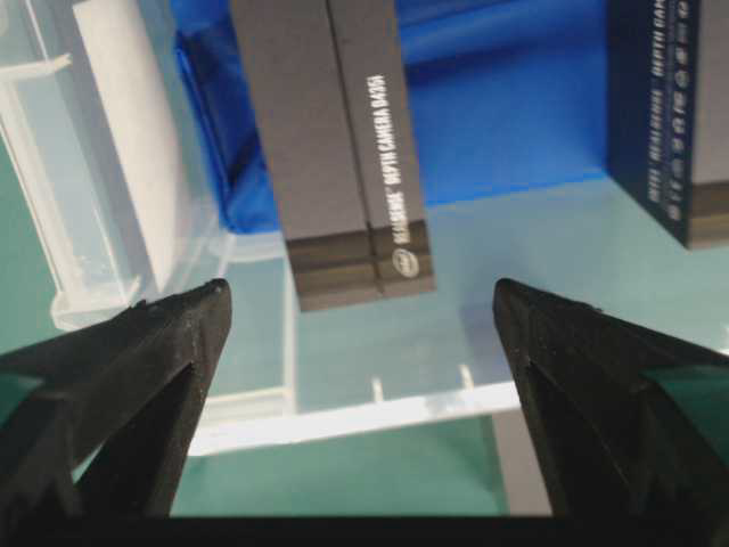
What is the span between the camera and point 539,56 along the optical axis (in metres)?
0.33

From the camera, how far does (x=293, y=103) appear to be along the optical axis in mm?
244

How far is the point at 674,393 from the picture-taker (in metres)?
0.10

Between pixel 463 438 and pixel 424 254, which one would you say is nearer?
pixel 424 254

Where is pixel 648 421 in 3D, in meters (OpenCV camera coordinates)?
(0.037, 0.019, 0.090)

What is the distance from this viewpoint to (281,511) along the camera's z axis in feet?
1.55

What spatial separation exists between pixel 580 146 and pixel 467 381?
15.9 cm

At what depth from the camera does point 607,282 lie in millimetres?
287

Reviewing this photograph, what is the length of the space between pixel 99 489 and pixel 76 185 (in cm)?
10.8

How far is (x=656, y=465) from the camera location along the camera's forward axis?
89mm

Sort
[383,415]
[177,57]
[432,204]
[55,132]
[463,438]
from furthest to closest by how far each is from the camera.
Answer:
[463,438], [432,204], [177,57], [383,415], [55,132]

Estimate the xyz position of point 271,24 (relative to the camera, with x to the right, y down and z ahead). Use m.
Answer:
(-0.026, -0.078, 0.233)

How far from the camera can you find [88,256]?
215 millimetres

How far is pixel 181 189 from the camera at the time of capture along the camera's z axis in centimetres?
28.7

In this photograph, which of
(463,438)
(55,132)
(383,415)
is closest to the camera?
(55,132)

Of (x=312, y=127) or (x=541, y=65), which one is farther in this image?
(x=541, y=65)

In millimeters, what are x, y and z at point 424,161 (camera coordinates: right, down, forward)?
(35, -51, 350)

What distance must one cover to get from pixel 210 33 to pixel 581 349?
9.61 inches

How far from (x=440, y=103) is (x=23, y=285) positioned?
24.2 cm

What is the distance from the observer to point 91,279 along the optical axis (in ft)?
0.71

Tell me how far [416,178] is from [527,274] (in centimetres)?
7.7

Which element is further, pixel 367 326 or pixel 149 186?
pixel 367 326

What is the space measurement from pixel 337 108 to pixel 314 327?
9.0cm
